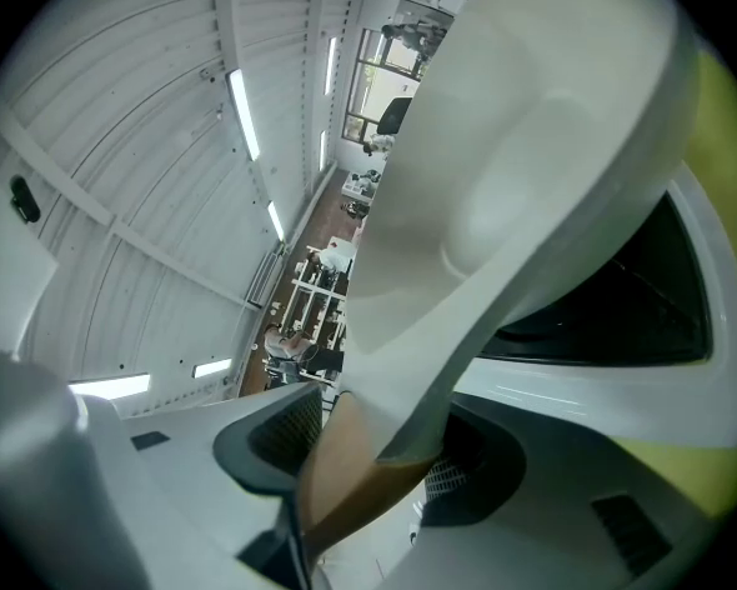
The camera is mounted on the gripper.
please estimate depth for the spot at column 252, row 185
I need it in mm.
Approx. 2643 mm
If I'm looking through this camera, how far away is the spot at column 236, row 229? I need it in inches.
Approx. 107 in
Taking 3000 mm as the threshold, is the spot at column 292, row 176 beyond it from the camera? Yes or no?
Yes
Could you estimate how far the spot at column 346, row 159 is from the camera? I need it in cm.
Approx. 458 cm
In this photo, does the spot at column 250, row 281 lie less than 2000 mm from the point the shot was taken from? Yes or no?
No
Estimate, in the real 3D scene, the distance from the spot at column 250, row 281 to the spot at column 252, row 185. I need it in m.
Approx. 2.10 m
